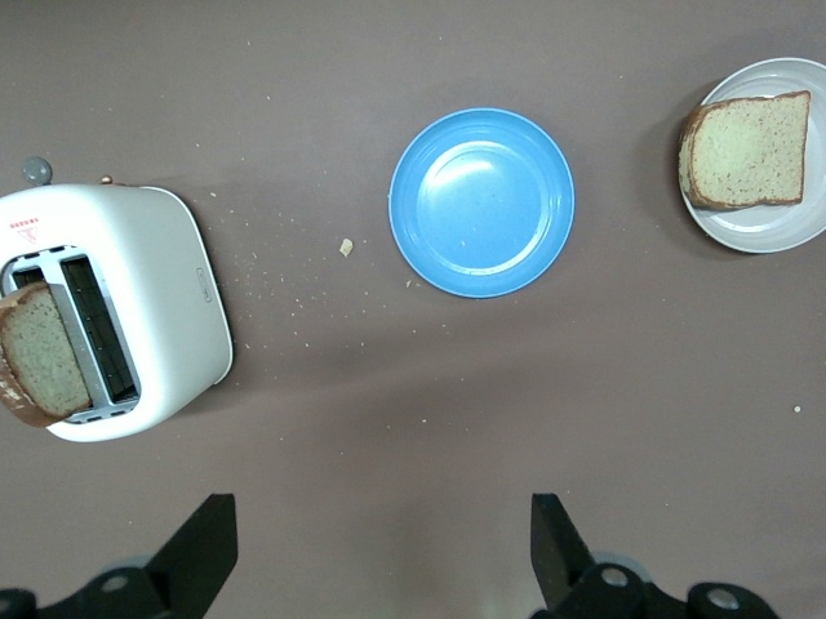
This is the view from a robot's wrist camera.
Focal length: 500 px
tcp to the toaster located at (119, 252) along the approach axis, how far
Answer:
255 mm
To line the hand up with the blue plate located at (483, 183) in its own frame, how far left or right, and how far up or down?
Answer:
right: 81 mm, up: 171 mm
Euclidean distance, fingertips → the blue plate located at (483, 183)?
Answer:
440 mm
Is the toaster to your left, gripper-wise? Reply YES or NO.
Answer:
YES
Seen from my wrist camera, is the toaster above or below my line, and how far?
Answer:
up: 92 mm
